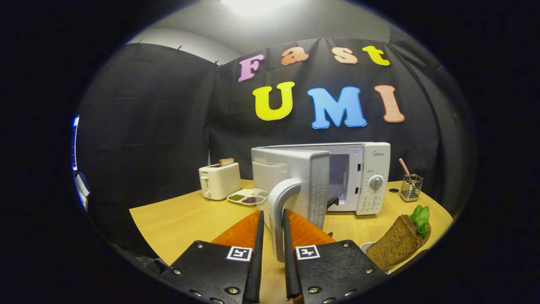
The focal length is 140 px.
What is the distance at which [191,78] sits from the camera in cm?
84.6

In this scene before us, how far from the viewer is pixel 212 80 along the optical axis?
103.8 centimetres

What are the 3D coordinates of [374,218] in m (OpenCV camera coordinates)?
(0.299, 0.208, 0.290)

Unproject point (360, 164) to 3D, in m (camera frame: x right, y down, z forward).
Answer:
(0.237, 0.024, 0.326)

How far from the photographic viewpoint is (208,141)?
1086 millimetres

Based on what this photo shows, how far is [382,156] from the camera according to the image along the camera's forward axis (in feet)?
0.885

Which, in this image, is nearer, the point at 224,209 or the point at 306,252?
the point at 306,252

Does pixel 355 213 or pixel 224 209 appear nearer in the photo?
pixel 355 213

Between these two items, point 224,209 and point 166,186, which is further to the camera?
point 166,186

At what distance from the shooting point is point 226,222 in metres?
0.372

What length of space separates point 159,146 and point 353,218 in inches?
45.17

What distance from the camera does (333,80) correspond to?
68.0cm

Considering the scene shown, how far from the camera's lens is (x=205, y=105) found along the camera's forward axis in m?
1.021

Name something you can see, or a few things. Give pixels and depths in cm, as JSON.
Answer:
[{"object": "worktop", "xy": [177, 219], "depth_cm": 34.2}, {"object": "white microwave", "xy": [363, 177], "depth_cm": 30.5}]

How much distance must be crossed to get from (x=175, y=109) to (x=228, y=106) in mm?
446

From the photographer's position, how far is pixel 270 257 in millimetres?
213

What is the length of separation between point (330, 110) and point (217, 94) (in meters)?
0.968

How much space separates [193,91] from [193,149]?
1.854 feet
